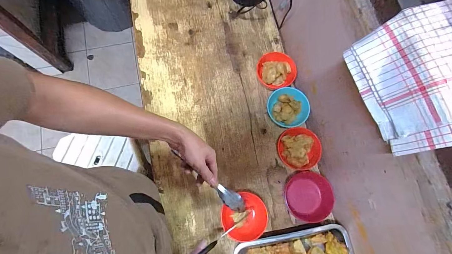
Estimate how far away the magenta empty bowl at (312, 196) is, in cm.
60.9
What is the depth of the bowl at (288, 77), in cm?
68.3
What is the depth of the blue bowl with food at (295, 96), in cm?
66.0
